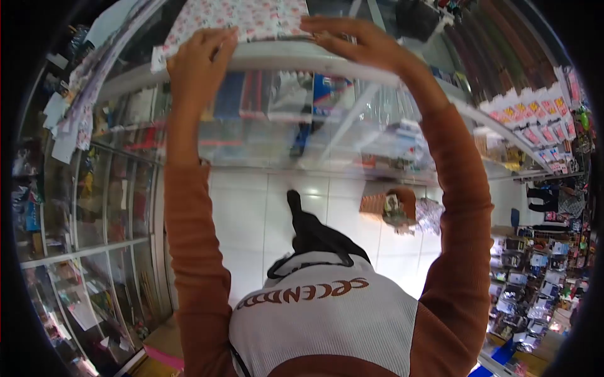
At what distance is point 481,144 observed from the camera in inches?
17.98

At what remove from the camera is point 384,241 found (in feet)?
4.229

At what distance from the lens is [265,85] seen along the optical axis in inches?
15.10

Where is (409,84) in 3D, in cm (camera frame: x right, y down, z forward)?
(12.7, -13.6, 18.5)

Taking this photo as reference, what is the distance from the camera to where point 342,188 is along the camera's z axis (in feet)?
4.494

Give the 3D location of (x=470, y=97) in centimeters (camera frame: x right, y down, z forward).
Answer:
(28.4, -16.9, 21.1)

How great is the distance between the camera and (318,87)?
0.393 m

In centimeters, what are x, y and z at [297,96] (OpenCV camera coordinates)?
(-2.0, -21.3, 38.2)

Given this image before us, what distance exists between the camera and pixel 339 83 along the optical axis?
0.399m

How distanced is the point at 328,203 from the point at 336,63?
1150 mm

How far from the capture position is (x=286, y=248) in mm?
1231

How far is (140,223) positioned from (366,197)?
5.129 feet

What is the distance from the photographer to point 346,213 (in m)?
1.283

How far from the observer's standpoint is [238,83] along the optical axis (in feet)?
1.206
